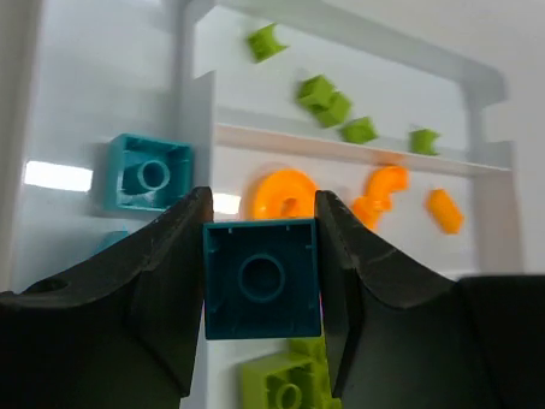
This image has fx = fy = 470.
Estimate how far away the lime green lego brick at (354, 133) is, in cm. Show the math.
Physical size ~ 2.1 cm
Edges: (343, 138), (374, 126)
Size in the image = sqrt((374 - 343)**2 + (138 - 126)**2) = 33 px
Depth = focal length * physical size / size in the image = 470 * 2.1 / 33 = 29.9 cm
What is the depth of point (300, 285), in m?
0.127
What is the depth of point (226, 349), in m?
0.231
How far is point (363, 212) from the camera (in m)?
0.278
